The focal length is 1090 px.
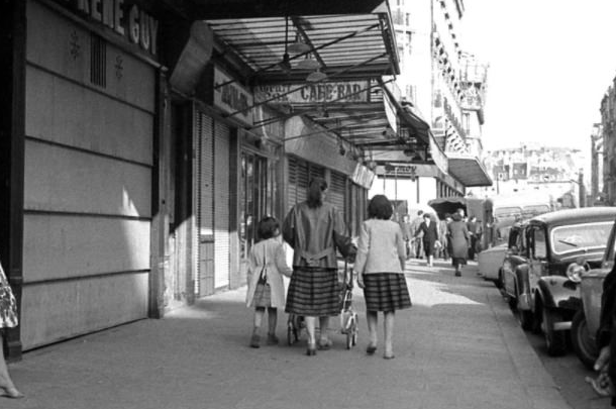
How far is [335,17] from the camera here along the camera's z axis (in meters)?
14.9

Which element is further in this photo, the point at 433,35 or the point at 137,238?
the point at 433,35

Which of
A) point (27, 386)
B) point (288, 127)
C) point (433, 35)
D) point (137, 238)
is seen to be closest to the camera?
point (27, 386)

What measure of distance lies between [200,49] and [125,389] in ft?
23.7

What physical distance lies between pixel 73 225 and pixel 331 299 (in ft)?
9.03

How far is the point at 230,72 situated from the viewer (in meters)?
18.3

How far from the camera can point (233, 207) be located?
63.0 feet

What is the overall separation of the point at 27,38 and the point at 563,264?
6785 millimetres

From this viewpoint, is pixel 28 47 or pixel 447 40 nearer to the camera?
pixel 28 47

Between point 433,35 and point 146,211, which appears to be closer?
point 146,211

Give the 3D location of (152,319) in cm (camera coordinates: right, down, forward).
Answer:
(-193, 143, 1356)

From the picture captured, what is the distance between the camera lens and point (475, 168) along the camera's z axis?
2056 inches

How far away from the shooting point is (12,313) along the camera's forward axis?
25.0ft

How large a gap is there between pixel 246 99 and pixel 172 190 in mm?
5172

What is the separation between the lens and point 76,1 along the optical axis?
10.6 meters

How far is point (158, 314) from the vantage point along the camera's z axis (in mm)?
13688

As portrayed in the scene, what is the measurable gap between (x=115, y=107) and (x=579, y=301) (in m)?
5.50

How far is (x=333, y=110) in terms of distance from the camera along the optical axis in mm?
24115

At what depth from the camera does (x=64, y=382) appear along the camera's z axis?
8487 millimetres

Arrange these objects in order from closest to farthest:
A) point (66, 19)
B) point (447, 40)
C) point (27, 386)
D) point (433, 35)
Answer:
point (27, 386), point (66, 19), point (433, 35), point (447, 40)

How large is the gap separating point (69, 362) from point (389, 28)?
302 inches

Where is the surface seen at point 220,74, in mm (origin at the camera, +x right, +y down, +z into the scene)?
(-1413, -2109, 17482)

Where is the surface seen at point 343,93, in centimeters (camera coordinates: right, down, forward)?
(70, -218, 2131)
